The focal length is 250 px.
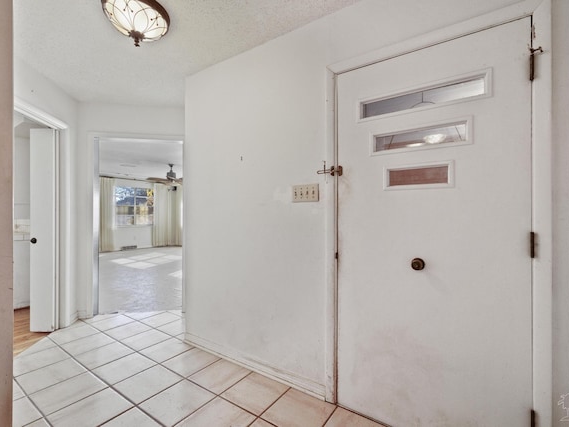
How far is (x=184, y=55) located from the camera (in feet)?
7.04

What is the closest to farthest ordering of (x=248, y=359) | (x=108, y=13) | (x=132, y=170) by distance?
(x=108, y=13) → (x=248, y=359) → (x=132, y=170)

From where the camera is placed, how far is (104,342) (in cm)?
244

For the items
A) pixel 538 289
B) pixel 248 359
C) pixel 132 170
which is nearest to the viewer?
pixel 538 289

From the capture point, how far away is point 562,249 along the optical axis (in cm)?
102

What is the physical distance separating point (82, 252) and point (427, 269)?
11.7ft

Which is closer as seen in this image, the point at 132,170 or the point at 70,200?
the point at 70,200

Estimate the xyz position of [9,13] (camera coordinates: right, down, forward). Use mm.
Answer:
(-897, -654, 852)

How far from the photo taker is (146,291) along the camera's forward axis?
408cm

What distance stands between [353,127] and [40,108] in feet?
9.58

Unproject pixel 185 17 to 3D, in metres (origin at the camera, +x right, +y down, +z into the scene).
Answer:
(-0.66, -1.32, 1.71)

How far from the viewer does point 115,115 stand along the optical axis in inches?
121

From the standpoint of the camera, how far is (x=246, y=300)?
2030 millimetres

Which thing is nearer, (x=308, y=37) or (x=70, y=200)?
(x=308, y=37)

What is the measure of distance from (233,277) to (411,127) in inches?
67.0

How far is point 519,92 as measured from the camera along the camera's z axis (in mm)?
1079

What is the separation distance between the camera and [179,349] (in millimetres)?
2293

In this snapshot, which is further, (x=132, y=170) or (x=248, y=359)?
(x=132, y=170)

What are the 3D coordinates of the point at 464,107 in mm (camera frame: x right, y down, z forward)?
(898, -527, 1200)

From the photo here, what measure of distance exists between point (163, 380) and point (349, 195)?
6.16 ft

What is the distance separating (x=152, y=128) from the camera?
10.2 feet

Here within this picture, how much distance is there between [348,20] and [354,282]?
1.66m

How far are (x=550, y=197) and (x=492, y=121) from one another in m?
0.41
